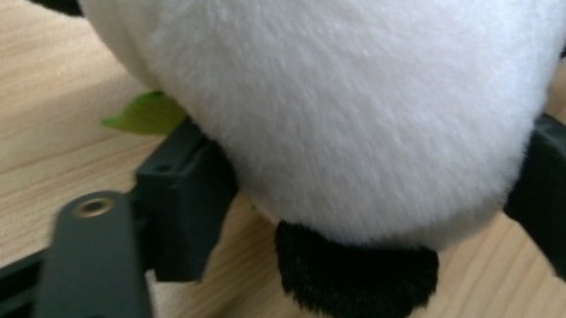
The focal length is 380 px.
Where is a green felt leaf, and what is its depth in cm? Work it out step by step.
Location: (152, 116)
Edge pixels: (144, 94), (144, 133)
Span in the image = 133 - 94 = 39 px
Physical span ≈ 1.4 cm
Distance from the camera = focal length × physical span / span in the image = 380 × 1.4 / 39 = 13.6 cm
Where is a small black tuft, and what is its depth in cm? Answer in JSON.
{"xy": [363, 286], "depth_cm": 7.3}
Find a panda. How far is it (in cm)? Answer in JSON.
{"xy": [356, 40], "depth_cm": 6.0}
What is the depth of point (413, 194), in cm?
6.9
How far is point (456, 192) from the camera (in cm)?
7.0
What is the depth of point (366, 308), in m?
0.071
